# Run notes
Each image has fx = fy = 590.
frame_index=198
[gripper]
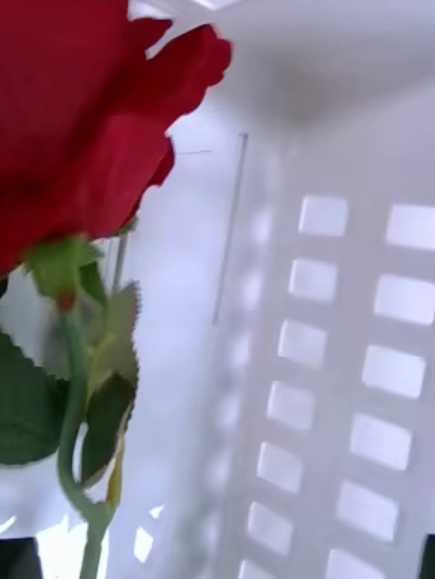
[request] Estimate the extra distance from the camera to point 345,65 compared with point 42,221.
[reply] 10.0 cm
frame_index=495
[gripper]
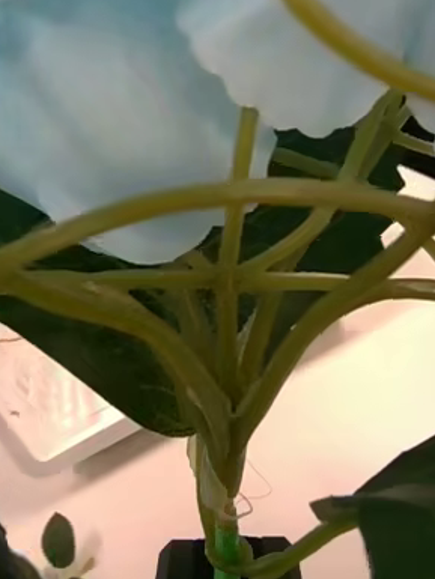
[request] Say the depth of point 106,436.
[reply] 56.2 cm
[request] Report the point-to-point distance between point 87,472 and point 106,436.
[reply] 4.7 cm
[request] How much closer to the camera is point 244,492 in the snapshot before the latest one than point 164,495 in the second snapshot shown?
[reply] 27.5 cm
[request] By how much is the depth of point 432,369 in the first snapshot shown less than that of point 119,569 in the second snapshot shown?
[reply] 27.7 cm
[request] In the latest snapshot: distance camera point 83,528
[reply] 52.4 cm
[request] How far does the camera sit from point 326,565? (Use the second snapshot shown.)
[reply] 39.8 cm
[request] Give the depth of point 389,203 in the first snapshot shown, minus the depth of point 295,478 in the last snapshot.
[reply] -25.8 cm
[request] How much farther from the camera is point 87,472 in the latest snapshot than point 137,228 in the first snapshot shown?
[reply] 37.5 cm
